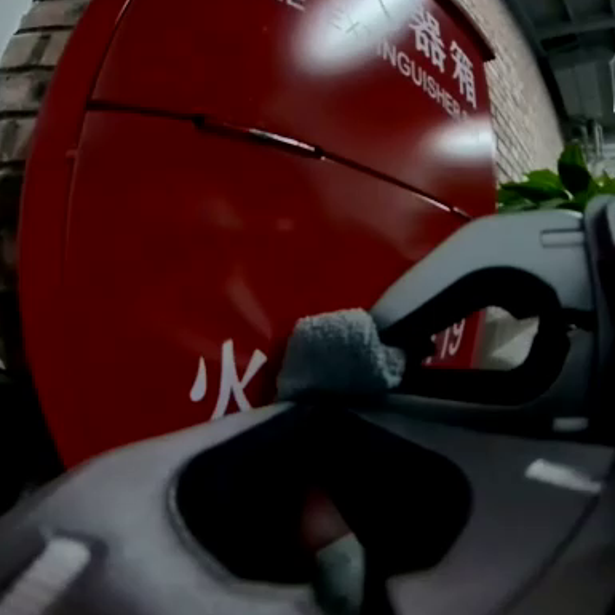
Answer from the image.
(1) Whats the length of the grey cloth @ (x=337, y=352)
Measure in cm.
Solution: ~4.5 centimeters
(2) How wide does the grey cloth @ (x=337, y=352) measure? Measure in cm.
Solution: ~3.0 centimeters
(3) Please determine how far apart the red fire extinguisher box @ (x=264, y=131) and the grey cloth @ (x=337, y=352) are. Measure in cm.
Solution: ~8.8 centimeters
